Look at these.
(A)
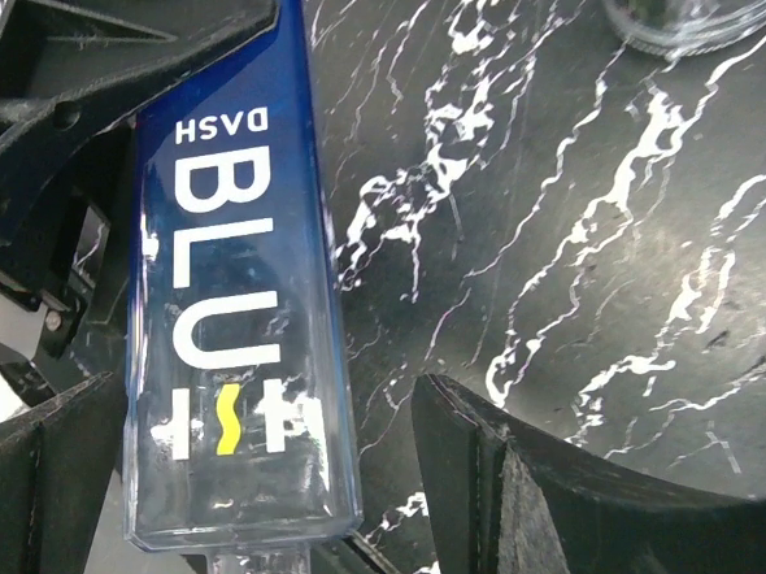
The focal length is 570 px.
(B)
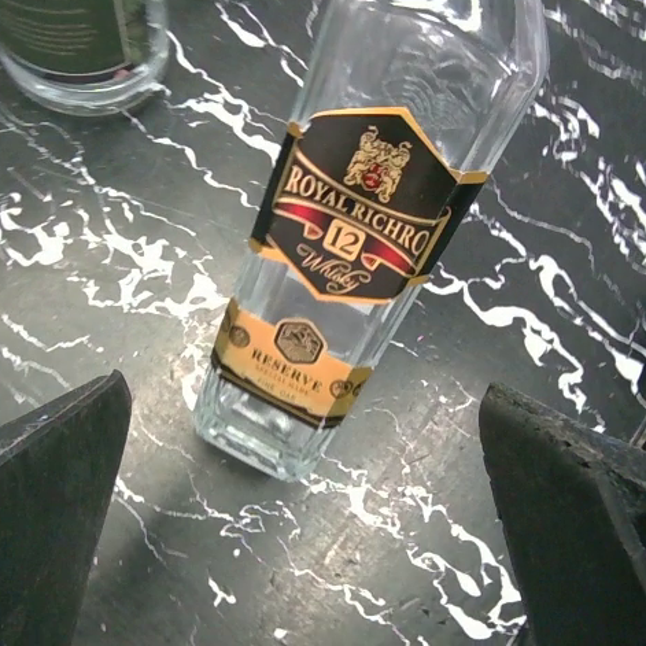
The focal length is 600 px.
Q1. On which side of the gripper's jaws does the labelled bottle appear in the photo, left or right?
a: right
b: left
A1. a: right

